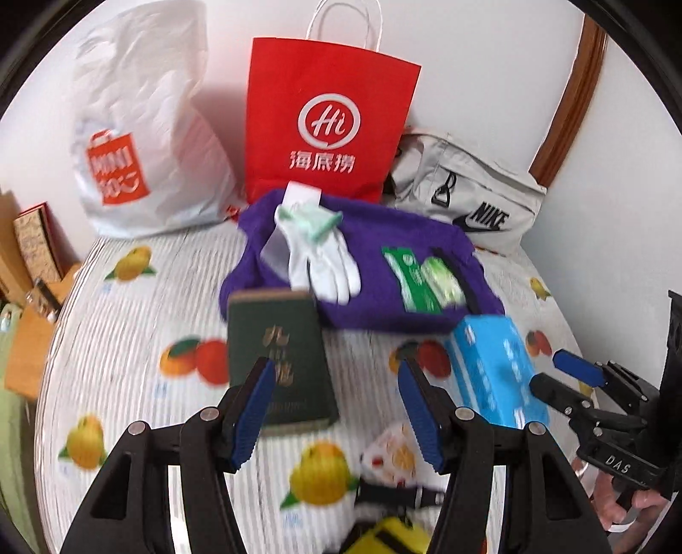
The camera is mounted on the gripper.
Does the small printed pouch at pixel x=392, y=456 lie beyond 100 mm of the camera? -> yes
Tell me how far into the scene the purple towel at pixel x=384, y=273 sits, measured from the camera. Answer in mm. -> 354 mm
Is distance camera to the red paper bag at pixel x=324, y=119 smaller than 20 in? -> yes
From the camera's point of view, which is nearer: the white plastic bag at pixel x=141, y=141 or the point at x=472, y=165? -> the white plastic bag at pixel x=141, y=141
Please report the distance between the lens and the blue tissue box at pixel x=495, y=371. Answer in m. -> 0.229 m
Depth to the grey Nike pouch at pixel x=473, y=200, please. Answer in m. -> 0.387 m
